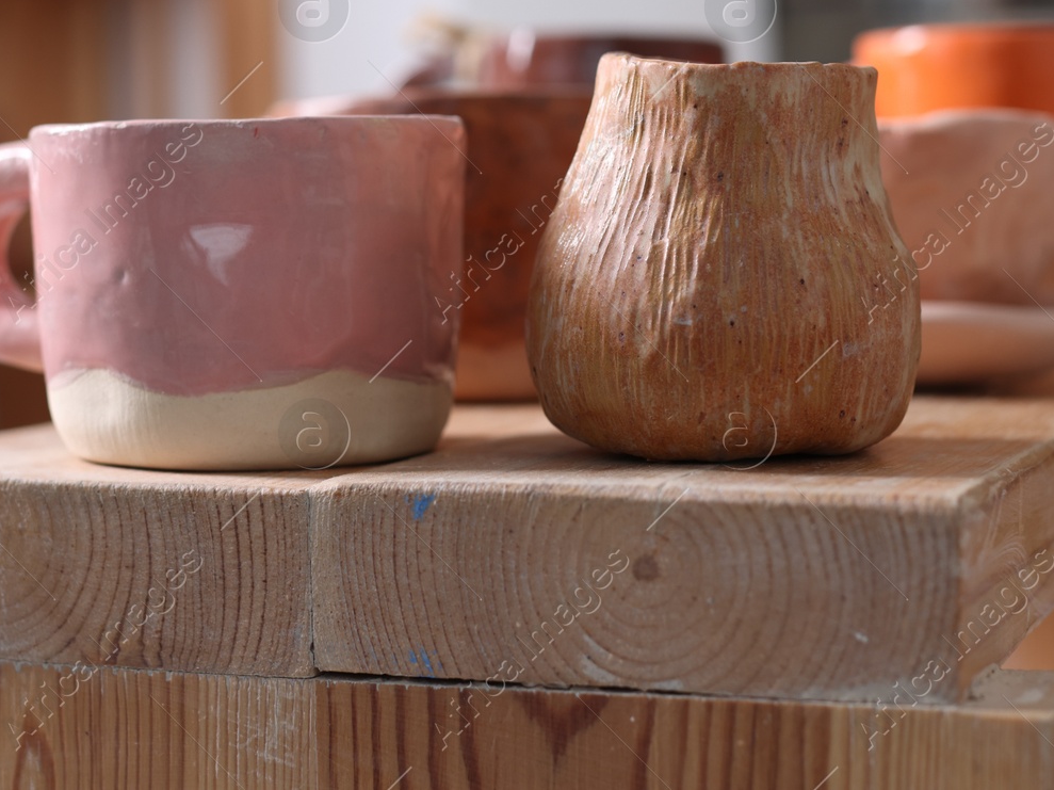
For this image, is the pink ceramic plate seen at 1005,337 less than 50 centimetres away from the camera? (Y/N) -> N
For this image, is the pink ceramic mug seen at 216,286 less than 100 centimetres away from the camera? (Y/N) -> Y
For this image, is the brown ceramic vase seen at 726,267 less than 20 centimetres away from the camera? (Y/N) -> N
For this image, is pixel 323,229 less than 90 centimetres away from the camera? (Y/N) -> Y
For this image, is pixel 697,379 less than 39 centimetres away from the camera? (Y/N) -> N
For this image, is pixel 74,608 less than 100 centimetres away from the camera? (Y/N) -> Y
